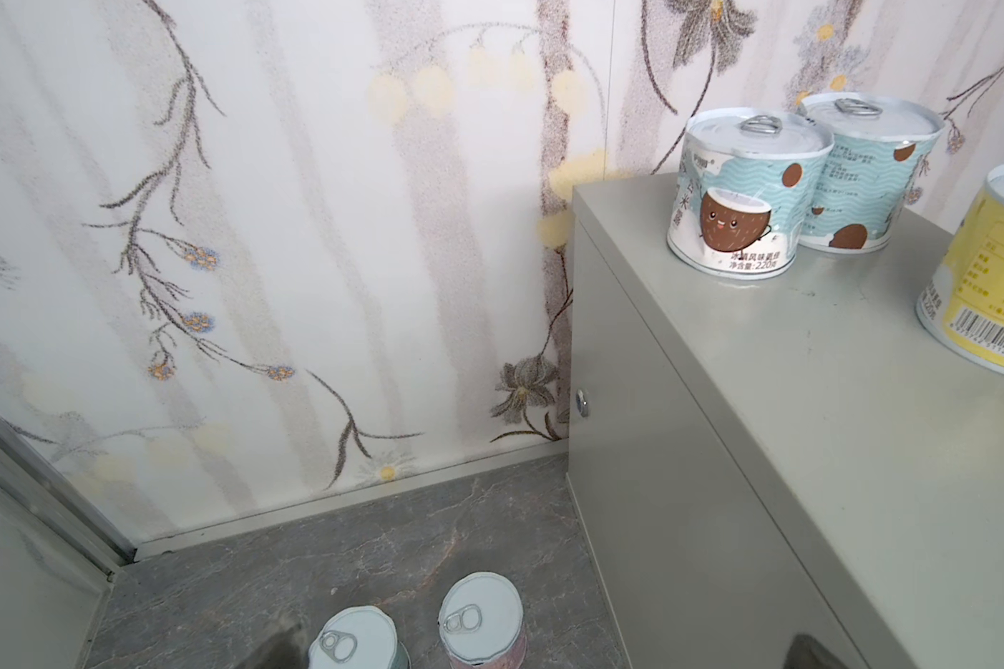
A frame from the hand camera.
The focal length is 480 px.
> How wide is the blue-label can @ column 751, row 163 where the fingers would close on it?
Approximately 6.8 cm
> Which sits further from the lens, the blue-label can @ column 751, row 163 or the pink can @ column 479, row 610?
The pink can
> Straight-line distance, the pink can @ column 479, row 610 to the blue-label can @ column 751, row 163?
Approximately 38.5 cm
